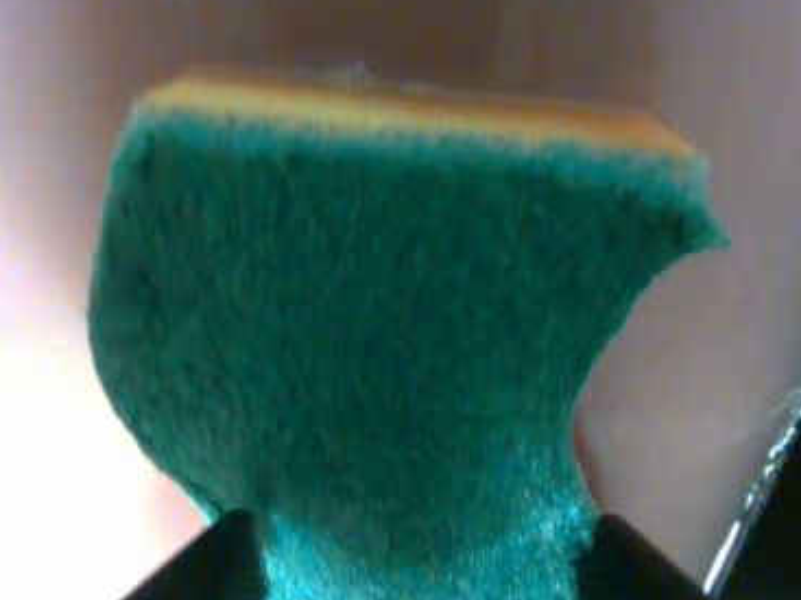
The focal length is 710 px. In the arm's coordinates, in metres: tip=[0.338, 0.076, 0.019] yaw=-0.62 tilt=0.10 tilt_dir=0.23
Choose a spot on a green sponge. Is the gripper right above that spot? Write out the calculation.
Green sponge: pixel (380, 256)
Going straight down, the gripper lands at: (414, 545)
Offset right in the image: about -0.003 m
Offset up in the image: about 0.041 m
Image right, in the arm's axes = (cos(yaw), sin(yaw)) = (cos(-0.62), sin(-0.62)) = (0.814, -0.581)
Image up, in the arm's axes = (-sin(yaw), cos(yaw)) = (0.581, 0.814)
Move = offset right * image right + offset up * image up = -0.003 * (0.814, -0.581) + 0.041 * (0.581, 0.814) = (0.021, 0.035) m
Goal = tip + move = (0.338, 0.076) + (0.021, 0.035) = (0.359, 0.111) m
Distance to move = sqrt(0.021^2 + 0.035^2) = 0.041 m
Lined up (within 0.02 m)? 0.041 >= 0.02, so no
